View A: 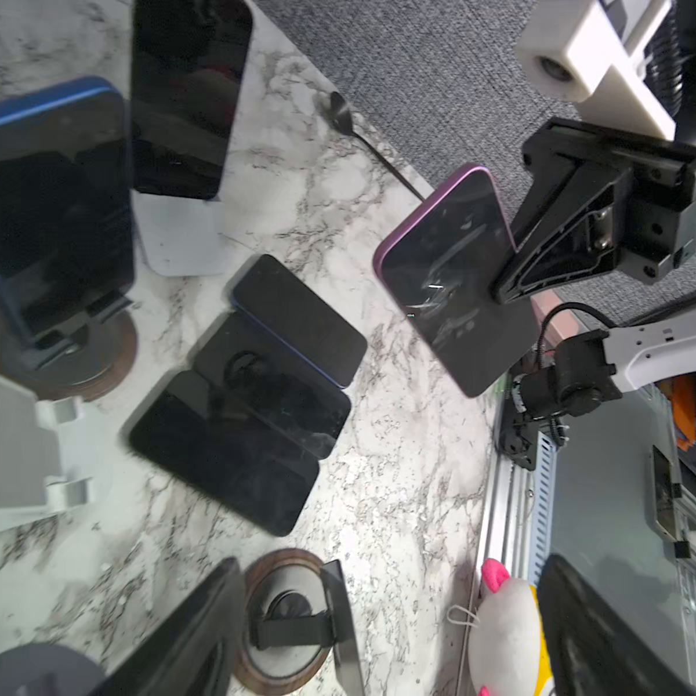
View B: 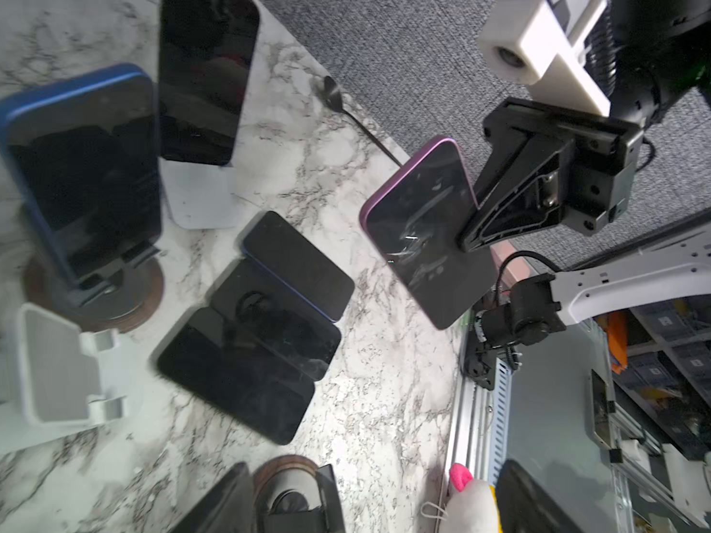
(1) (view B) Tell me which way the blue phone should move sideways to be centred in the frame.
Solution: right
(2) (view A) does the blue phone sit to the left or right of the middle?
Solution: left
